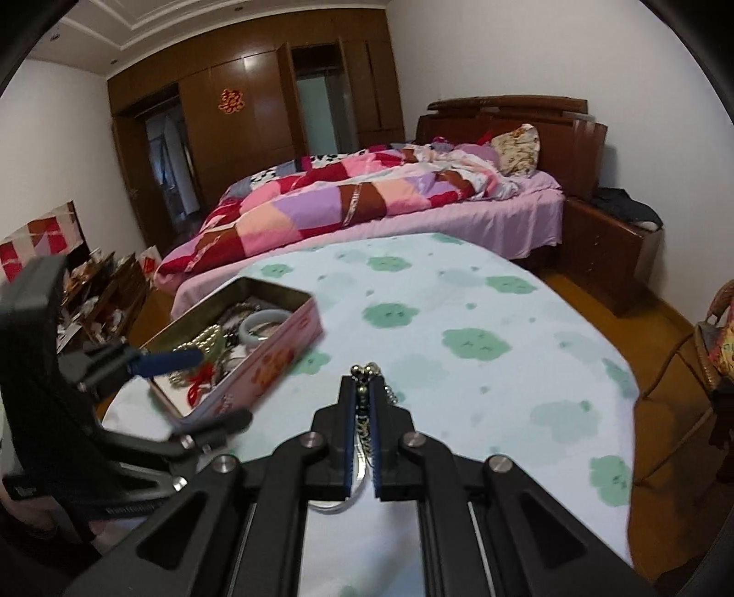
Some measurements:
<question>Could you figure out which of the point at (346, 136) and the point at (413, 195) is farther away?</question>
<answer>point at (346, 136)</answer>
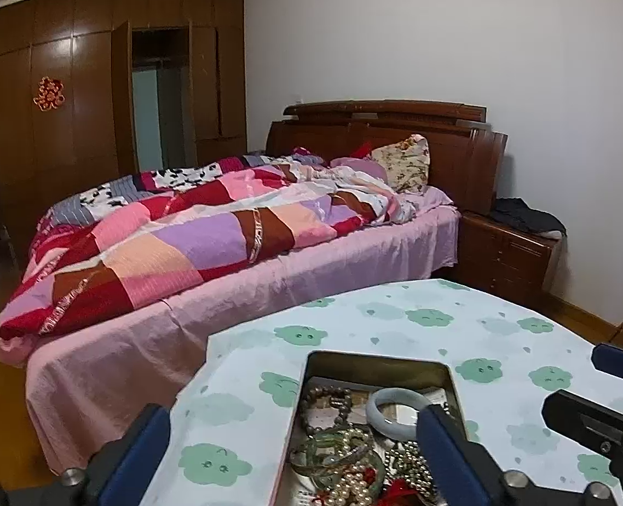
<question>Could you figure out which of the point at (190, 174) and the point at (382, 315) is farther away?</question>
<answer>point at (190, 174)</answer>
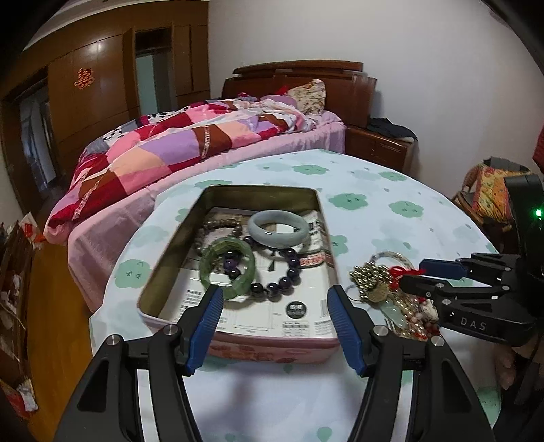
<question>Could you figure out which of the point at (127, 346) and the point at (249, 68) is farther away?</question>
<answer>point at (249, 68)</answer>
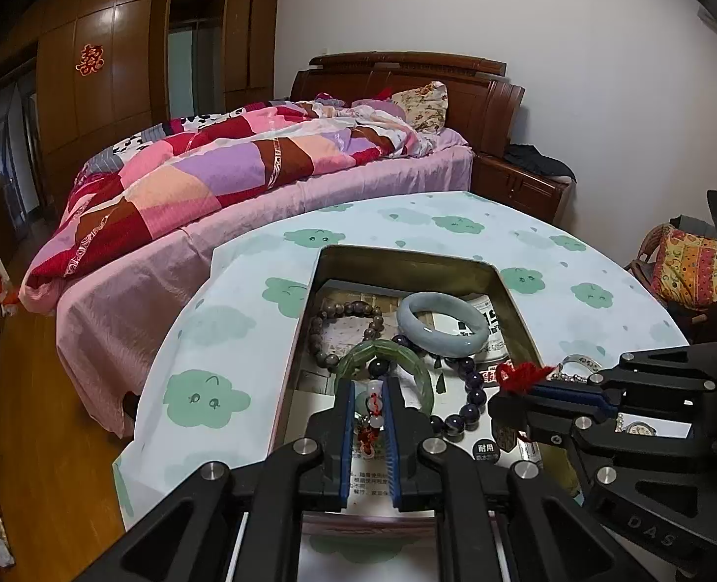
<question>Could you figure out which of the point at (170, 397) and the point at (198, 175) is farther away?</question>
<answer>point at (198, 175)</answer>
